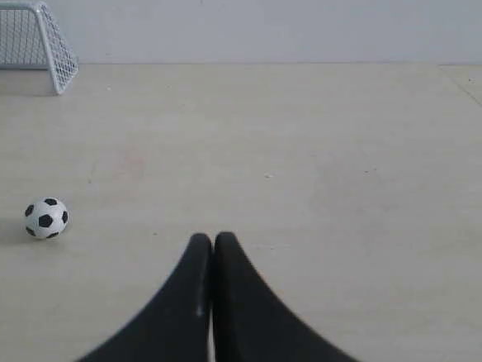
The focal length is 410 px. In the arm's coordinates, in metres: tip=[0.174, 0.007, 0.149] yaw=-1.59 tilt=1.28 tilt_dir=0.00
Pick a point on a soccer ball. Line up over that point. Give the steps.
Soccer ball: at (45, 219)
Spot straight below the gripper: below the image
Offset right in the image ≈ -0.143 m
Offset up in the image ≈ 0.161 m
Image right, in the arm's axes = (cos(yaw), sin(yaw)) = (cos(-1.59), sin(-1.59)) = (-0.019, -1.000)
Image up, in the arm's axes = (-sin(yaw), cos(yaw)) = (1.000, -0.019)
Move = offset right * image right + offset up * image up = -0.143 * (-0.019, -1.000) + 0.161 * (1.000, -0.019) = (0.164, 0.140) m
Target = tip + move = (0.174, 0.007) + (0.164, 0.140) = (0.338, 0.147) m
Distance to move = sqrt(0.164^2 + 0.140^2) = 0.216 m
Already lined up (within 0.02 m)? 0.216 >= 0.02, so no
